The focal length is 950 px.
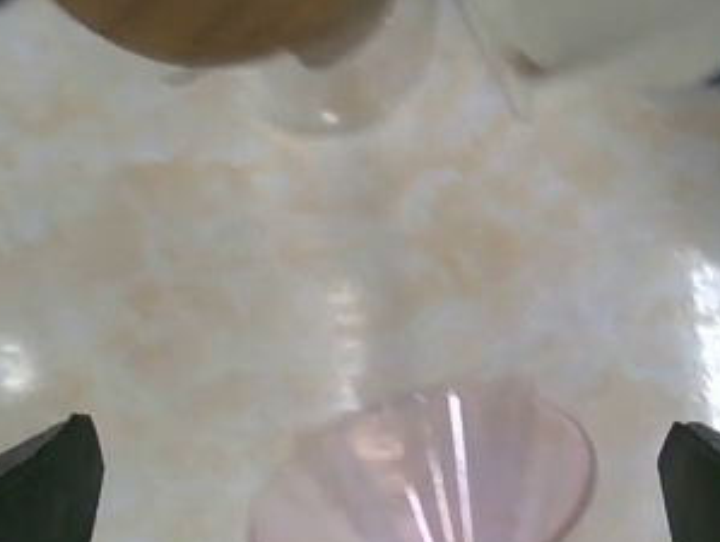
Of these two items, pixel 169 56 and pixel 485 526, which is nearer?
pixel 169 56

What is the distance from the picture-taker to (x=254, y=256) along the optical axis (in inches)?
14.44

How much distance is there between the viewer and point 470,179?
0.357m

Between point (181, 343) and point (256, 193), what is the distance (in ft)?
0.213

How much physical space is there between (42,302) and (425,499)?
169mm

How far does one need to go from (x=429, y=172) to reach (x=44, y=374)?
0.171 m

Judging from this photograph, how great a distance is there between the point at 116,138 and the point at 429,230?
0.127 metres

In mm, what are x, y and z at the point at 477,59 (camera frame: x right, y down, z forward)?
(45, -79, 357)

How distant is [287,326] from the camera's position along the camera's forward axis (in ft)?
1.198

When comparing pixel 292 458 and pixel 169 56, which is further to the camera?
pixel 292 458

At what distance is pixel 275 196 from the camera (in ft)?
1.200

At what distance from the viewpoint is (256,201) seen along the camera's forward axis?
367 mm

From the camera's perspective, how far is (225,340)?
368mm

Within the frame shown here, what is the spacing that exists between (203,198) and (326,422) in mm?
99

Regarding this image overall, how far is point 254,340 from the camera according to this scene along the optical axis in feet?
1.203

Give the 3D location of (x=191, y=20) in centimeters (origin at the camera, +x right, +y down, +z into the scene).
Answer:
(-3.8, -5.7, 22.0)

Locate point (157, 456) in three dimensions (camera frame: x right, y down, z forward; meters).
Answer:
(-0.079, 0.073, 0.371)

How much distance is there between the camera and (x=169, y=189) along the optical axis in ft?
1.217

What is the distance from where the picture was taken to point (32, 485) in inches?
4.75

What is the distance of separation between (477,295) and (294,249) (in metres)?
0.072
